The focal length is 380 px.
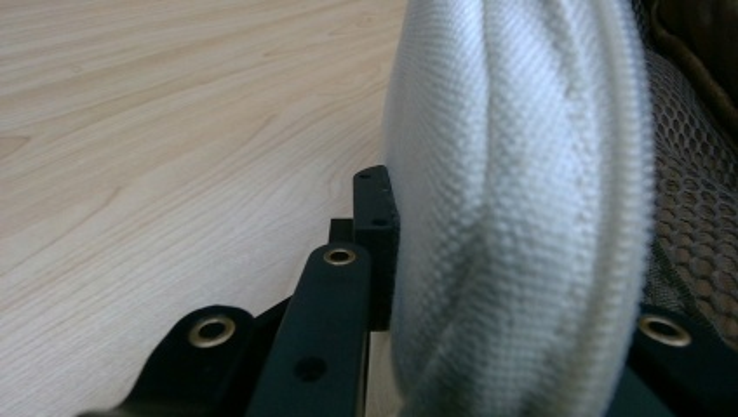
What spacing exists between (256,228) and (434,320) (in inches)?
6.74

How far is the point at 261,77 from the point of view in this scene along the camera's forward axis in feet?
0.98

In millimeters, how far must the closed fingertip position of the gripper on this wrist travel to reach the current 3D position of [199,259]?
138

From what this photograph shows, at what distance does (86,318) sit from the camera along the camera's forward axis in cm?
17.3

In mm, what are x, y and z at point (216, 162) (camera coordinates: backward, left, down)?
(-242, 98, -30)

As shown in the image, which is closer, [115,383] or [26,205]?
[115,383]

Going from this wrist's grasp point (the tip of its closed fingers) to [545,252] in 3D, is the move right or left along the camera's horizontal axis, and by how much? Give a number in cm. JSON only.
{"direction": "right", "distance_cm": 1.7}

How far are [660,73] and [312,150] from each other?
210mm

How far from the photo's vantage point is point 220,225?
217 mm

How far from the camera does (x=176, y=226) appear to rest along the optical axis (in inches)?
8.26

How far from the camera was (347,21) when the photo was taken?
383 millimetres

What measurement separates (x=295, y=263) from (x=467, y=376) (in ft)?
0.53

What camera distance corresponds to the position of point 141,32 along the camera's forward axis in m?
0.30

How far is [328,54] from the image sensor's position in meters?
0.34

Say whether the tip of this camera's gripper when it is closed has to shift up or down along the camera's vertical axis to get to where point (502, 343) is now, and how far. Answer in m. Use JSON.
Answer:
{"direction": "down", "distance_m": 0.019}

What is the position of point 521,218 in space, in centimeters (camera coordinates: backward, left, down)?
(-5.9, -2.4, 0.1)

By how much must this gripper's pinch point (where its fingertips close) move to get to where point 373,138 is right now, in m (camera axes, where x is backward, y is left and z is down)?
(-0.179, 0.007, -0.056)

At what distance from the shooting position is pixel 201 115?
0.26 metres

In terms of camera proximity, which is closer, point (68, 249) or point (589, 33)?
point (589, 33)

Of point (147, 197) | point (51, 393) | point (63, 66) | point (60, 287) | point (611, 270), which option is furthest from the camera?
point (63, 66)

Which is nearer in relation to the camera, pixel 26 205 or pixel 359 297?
pixel 359 297

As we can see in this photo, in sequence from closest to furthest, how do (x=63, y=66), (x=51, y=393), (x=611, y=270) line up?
1. (x=611, y=270)
2. (x=51, y=393)
3. (x=63, y=66)

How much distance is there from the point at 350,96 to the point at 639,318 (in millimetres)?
281

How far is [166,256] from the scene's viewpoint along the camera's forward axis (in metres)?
0.20

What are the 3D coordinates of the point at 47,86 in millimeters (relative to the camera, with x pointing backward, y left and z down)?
(-245, 210, -80)

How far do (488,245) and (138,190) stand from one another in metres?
0.22

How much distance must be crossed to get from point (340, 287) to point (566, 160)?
4.4cm
